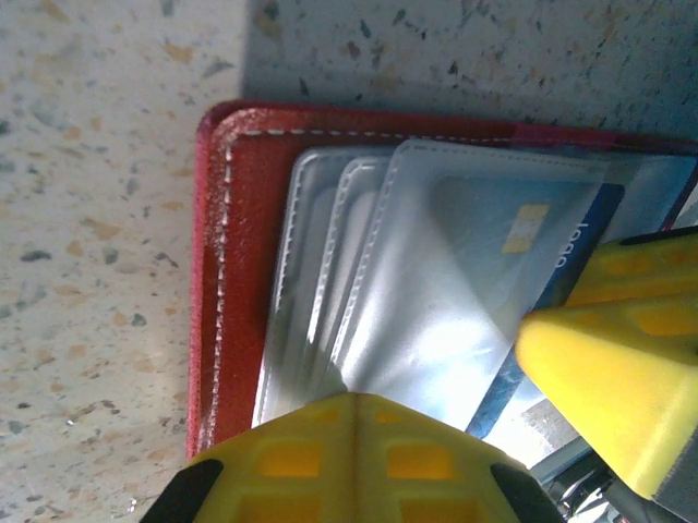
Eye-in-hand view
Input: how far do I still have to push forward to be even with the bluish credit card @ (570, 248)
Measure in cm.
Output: 2.8 centimeters
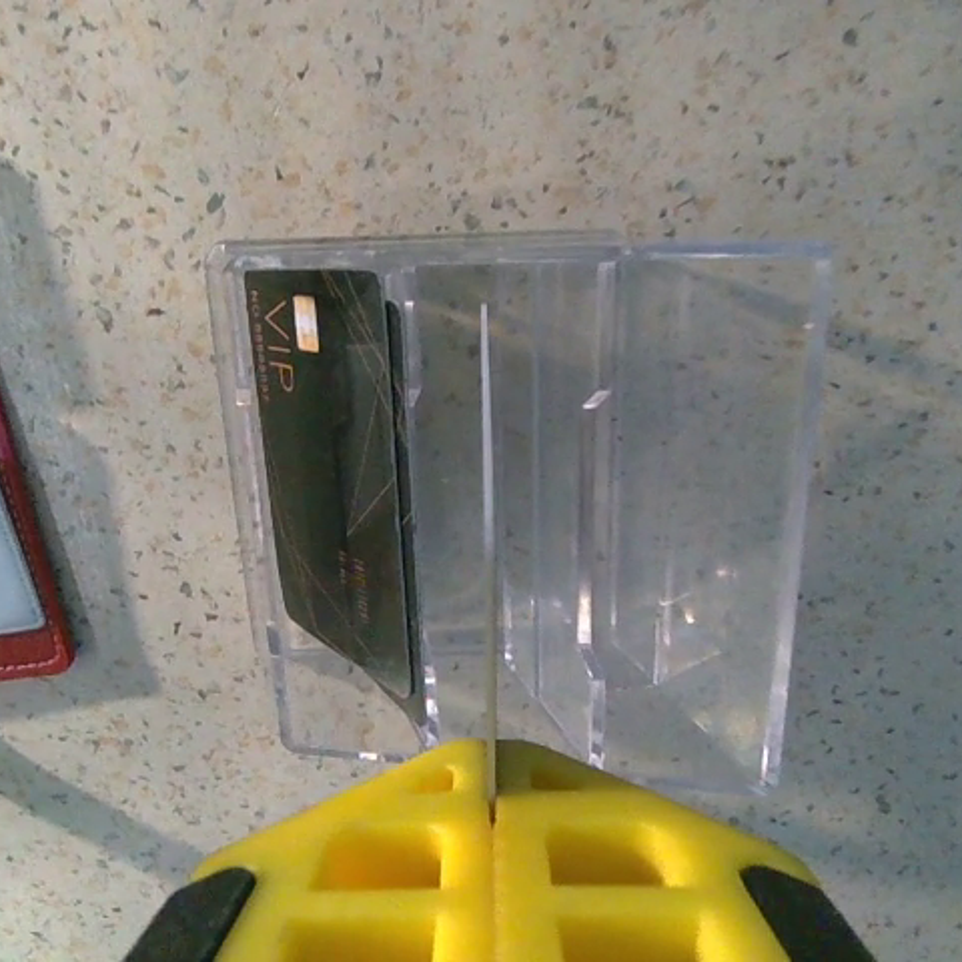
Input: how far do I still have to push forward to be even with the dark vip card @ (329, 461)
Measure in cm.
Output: 7.9 centimeters
